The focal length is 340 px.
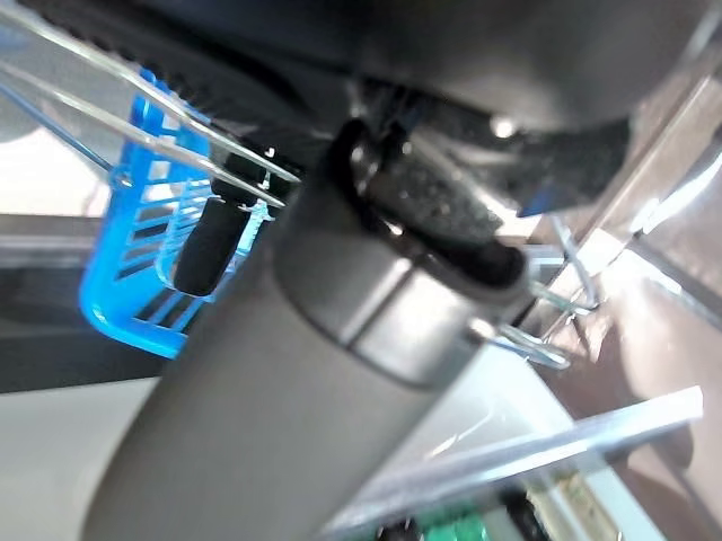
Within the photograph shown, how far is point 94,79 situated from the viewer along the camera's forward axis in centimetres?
47.1

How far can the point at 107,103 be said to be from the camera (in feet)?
1.62

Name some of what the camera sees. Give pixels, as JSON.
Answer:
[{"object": "basket", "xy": [137, 282]}]

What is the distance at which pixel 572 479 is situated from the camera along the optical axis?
679mm

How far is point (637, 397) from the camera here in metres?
0.91

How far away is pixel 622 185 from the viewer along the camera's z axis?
2.531ft
